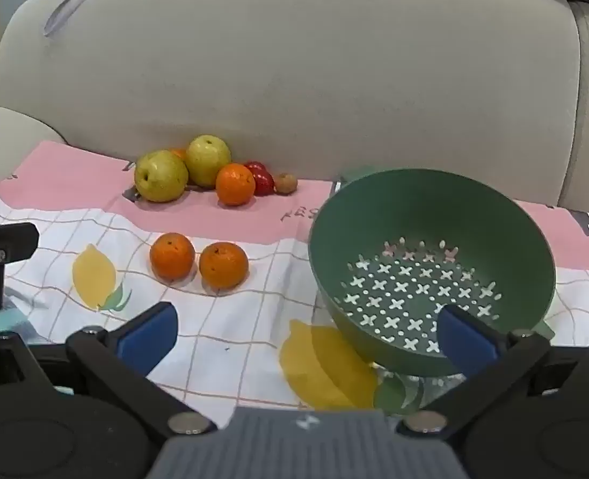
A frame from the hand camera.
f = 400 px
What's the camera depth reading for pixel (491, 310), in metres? 0.340 m
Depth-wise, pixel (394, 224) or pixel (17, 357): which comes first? Pixel (17, 357)
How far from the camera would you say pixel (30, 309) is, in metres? 0.324 m
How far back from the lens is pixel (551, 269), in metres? 0.277 m
